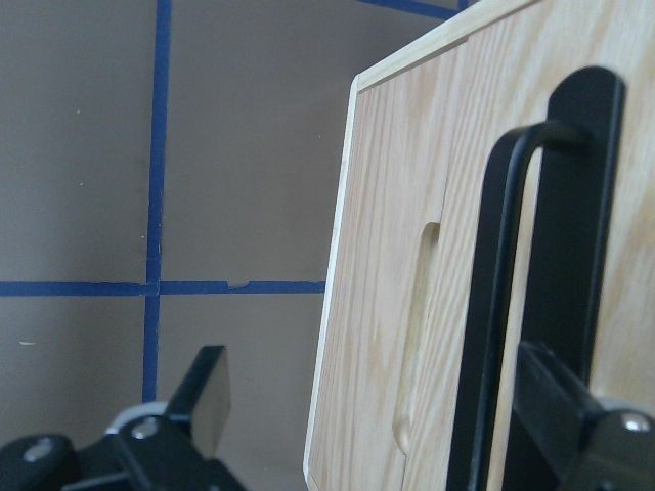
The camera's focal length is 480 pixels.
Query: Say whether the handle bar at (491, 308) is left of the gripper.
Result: no
